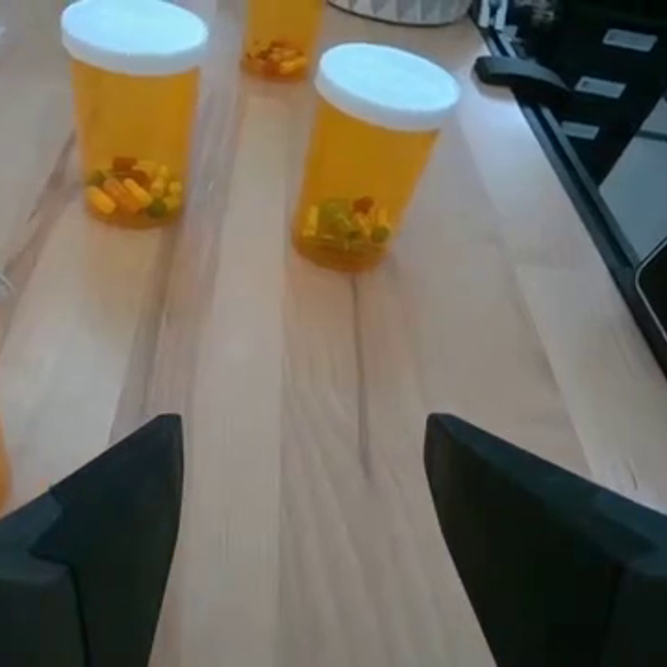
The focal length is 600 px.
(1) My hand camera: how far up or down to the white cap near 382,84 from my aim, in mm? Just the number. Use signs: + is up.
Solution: +66
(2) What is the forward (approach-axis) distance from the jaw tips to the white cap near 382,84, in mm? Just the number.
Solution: 99
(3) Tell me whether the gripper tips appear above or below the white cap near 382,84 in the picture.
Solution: below
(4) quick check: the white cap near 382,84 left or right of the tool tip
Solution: right
